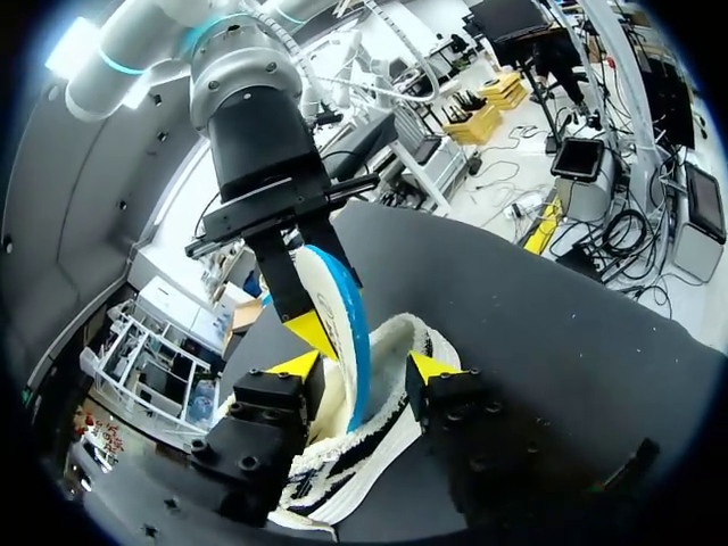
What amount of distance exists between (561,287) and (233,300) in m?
3.653

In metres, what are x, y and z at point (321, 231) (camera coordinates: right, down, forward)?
(-0.028, -0.022, 0.147)

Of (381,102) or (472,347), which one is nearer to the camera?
(472,347)

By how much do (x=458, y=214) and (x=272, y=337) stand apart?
135.8cm

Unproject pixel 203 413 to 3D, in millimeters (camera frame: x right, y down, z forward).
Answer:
(-2069, 1860, 2092)

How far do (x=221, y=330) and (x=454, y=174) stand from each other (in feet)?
12.973

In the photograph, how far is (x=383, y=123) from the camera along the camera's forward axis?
111.0 centimetres

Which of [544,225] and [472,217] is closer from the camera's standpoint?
[544,225]

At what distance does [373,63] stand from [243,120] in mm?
1563

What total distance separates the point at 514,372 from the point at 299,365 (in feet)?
0.456

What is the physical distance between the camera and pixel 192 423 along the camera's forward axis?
1.881m

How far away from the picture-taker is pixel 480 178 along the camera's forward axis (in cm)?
148.7

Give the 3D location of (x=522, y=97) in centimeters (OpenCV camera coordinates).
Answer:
(159.5, -173.3, 159.5)

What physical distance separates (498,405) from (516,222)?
1283 mm

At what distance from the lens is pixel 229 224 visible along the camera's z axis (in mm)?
121

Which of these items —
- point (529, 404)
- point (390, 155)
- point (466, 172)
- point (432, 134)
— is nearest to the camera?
point (529, 404)

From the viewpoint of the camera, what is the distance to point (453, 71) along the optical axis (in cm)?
386.5

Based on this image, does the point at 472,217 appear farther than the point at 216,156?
Yes

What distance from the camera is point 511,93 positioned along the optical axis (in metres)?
1.570

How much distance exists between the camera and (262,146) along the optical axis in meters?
0.117

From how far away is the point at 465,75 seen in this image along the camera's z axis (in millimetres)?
3418

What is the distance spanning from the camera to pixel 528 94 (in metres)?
1.577

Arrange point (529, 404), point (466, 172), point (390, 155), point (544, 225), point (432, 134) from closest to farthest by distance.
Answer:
point (529, 404), point (544, 225), point (466, 172), point (432, 134), point (390, 155)
